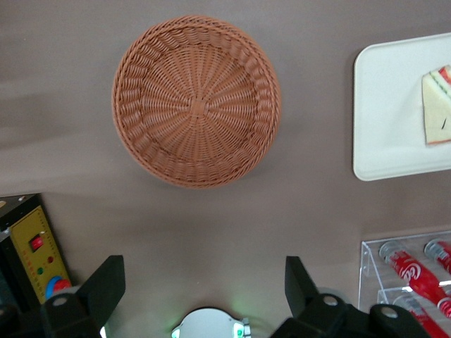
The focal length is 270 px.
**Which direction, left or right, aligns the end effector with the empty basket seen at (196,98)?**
Left

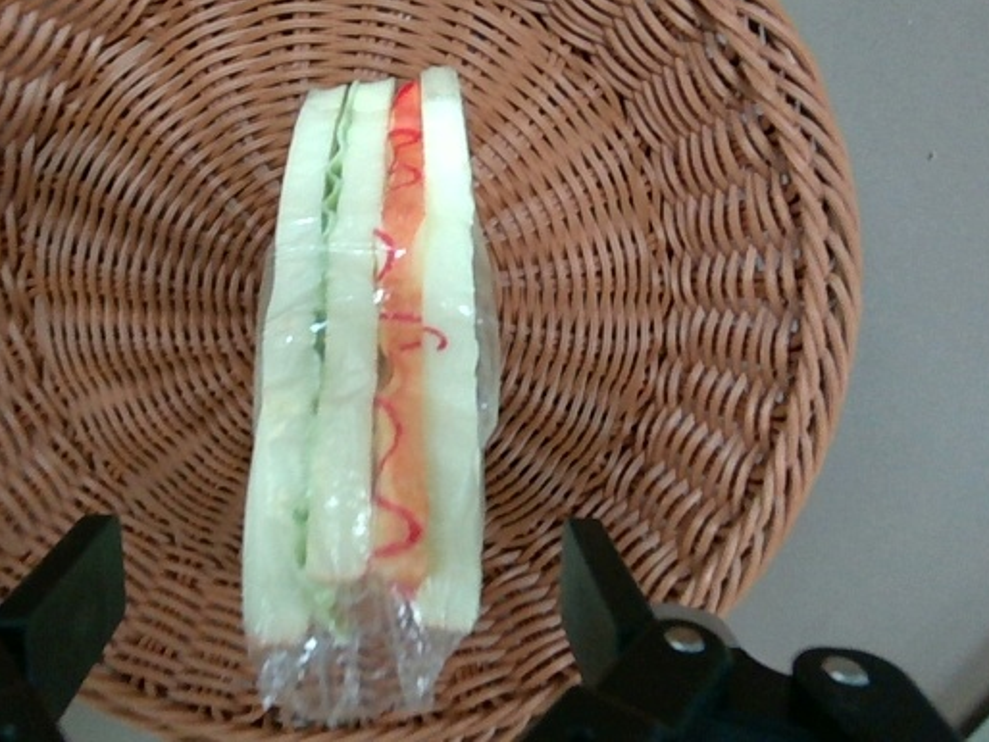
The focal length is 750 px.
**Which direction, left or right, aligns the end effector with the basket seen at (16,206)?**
Left

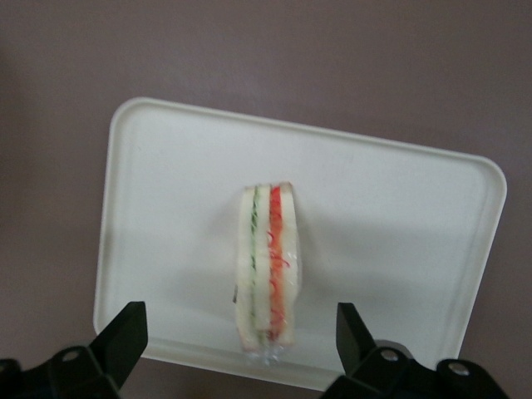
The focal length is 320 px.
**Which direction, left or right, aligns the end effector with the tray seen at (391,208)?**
Right

